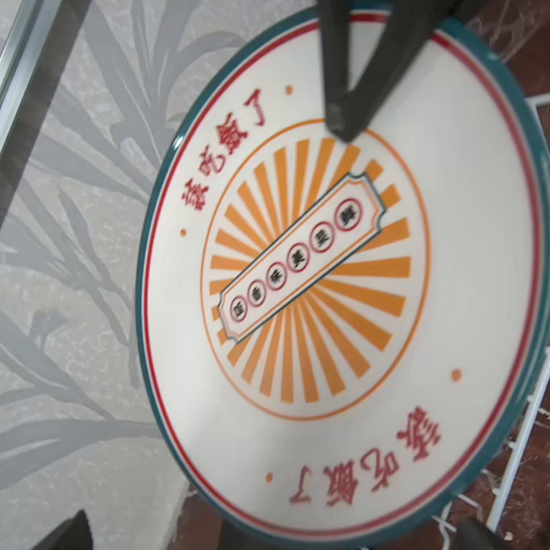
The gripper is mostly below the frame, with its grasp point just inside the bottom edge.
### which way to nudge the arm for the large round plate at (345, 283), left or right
Right for the large round plate at (345, 283).

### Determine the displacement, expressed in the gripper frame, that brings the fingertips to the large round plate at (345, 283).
Move 3.2 centimetres to the right, 3.3 centimetres up and 8.3 centimetres forward.

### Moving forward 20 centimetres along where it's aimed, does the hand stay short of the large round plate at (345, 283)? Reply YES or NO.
NO.

